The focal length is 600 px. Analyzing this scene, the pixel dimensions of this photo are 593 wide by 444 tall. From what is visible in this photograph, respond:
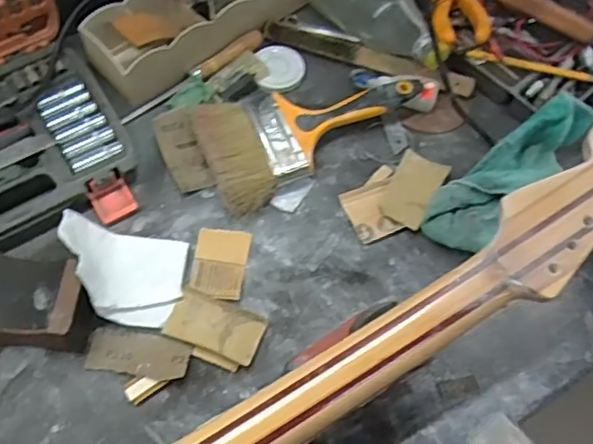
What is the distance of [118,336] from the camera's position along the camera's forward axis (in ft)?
1.685

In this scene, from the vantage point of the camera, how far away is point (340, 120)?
2.001 ft

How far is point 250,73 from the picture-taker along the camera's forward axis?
64.4cm

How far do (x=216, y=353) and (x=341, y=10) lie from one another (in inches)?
15.40

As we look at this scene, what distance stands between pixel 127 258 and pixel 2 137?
17.5 cm

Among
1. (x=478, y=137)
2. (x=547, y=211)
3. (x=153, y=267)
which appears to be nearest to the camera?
(x=547, y=211)

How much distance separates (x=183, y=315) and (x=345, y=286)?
0.149 m

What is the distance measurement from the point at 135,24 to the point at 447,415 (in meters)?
0.478

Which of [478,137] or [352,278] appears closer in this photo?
[352,278]

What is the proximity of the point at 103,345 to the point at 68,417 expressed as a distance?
0.210 ft

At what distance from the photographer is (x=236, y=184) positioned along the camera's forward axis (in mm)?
562

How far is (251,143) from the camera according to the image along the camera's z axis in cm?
58.2

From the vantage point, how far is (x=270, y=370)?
1.664 ft

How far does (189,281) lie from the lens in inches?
21.28

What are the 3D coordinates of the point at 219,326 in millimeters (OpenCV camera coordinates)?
(-68, 92, 520)

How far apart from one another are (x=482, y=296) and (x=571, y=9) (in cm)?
38.4

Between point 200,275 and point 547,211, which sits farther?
point 200,275

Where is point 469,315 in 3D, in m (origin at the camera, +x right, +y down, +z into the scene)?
(0.130, 0.070, 0.460)

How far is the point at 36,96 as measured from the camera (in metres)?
0.596

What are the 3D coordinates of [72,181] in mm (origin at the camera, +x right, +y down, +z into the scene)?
(-211, -38, 552)

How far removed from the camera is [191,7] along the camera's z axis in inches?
24.75

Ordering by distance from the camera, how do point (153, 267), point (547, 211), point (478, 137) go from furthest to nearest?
1. point (478, 137)
2. point (153, 267)
3. point (547, 211)

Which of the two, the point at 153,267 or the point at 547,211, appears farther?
the point at 153,267
